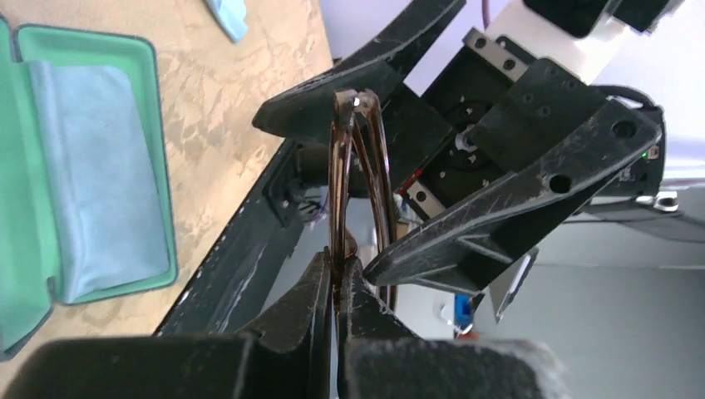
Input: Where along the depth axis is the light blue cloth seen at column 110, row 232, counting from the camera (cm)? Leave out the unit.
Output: 22.8
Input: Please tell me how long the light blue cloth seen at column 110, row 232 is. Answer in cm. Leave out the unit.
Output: 13.7
